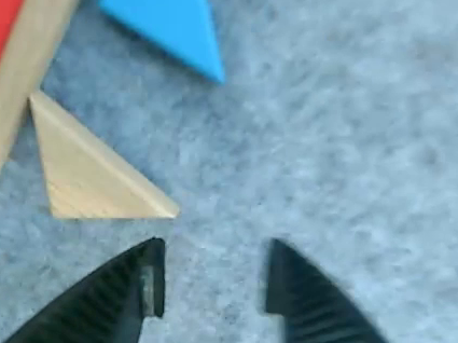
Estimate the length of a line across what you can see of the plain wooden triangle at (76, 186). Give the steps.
True size ≈ 2.4 cm
Edge pixels: (53, 215), (110, 147)
Size in the image = sqrt((110 - 53)^2 + (215 - 147)^2) = 89 px
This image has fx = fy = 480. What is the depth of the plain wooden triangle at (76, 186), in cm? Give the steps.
Depth = focal length * true size / size in the image = 480 * 2.4 / 89 = 12.9 cm
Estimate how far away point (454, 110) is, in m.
0.13
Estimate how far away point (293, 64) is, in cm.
12.4
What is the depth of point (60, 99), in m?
0.13
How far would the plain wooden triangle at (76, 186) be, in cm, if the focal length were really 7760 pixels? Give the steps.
Depth = focal length * true size / size in the image = 7760 * 2.4 / 89 = 209.3 cm
